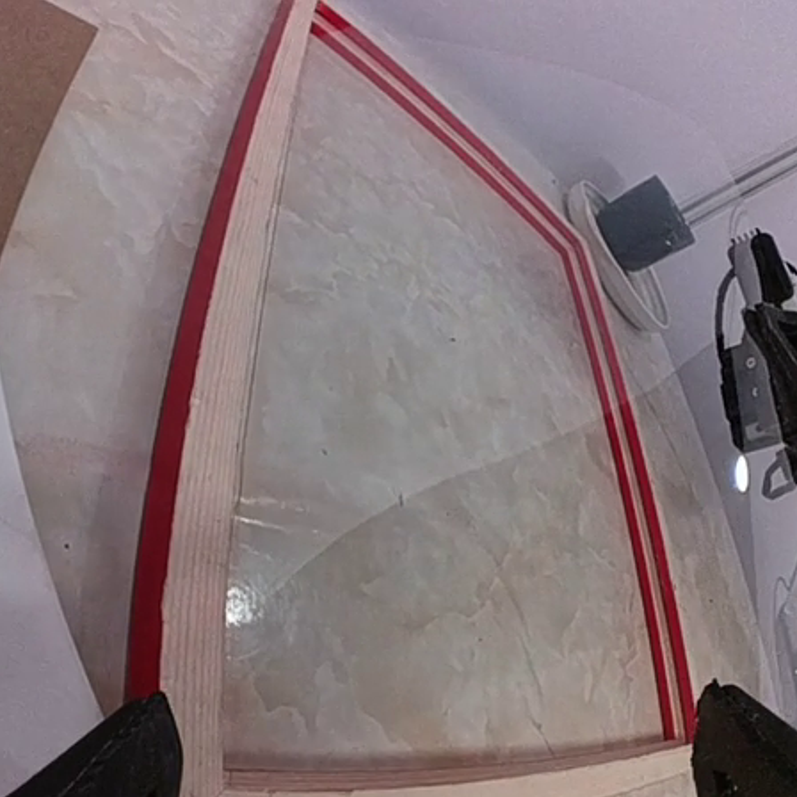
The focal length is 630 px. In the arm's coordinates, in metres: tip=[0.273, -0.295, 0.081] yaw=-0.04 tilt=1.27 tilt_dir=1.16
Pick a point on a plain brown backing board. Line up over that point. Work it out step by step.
Plain brown backing board: pixel (34, 45)
Going straight down, the gripper lands at: (204, 755)
Error right in the picture ~ -0.134 m
Error up in the picture ~ 0.195 m
Picture right, in the arm's axes = (cos(yaw), sin(yaw)) = (cos(-0.04), sin(-0.04)) = (0.999, -0.040)
Picture up, in the arm's axes = (-sin(yaw), cos(yaw)) = (0.040, 0.999)
Move = error right * picture right + error up * picture up = -0.134 * (0.999, -0.040) + 0.195 * (0.040, 0.999) = (-0.126, 0.200) m
Target = tip + move = (0.273, -0.295) + (-0.126, 0.200) = (0.147, -0.095) m
Distance to move = sqrt((-0.126)**2 + 0.200**2) = 0.236 m
Lined up before the move (within 0.02 m)? 0.236 >= 0.02, so no
